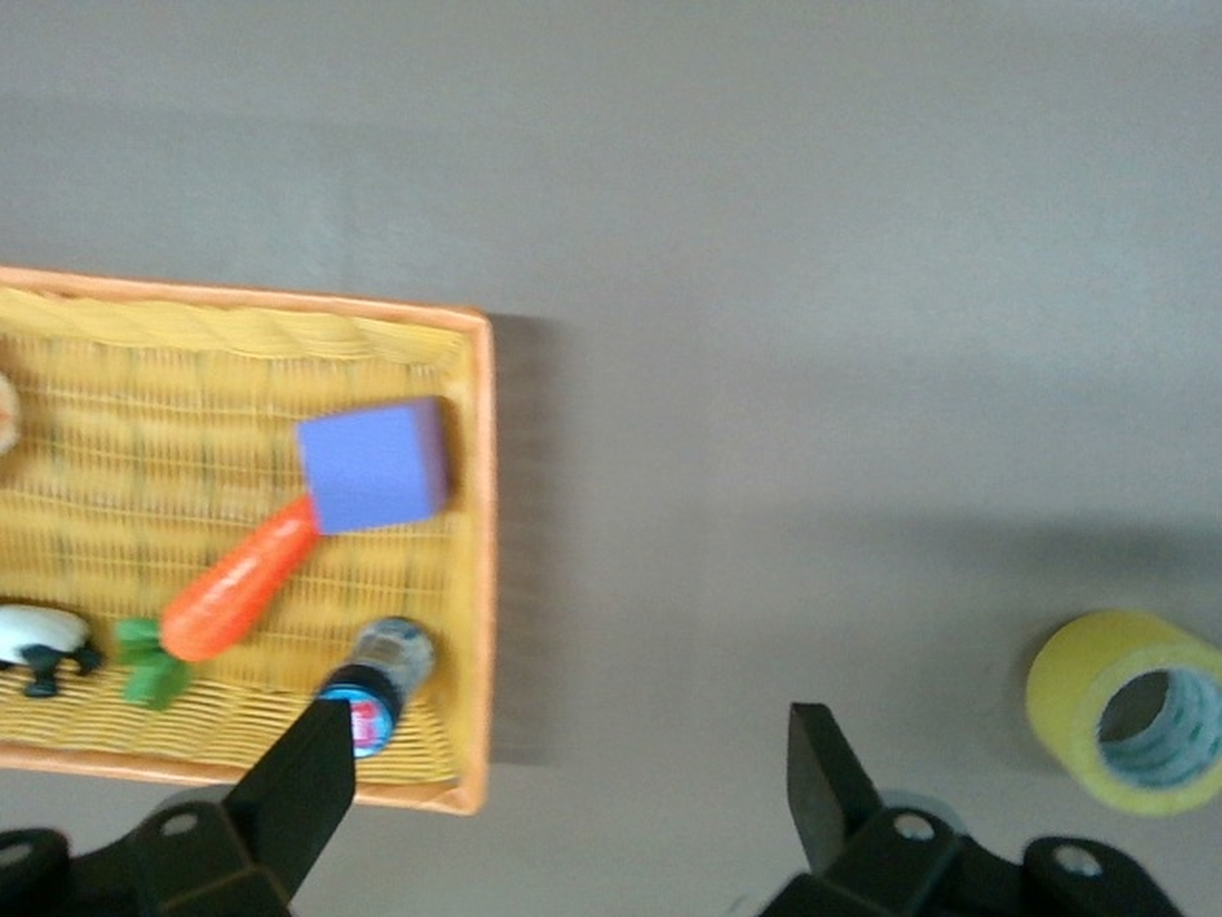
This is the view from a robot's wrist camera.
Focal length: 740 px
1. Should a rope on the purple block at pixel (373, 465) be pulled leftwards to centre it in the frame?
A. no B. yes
A. no
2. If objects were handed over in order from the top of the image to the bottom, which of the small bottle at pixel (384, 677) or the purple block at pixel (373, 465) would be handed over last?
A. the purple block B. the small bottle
B. the small bottle
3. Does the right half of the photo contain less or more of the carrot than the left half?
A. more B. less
B. less
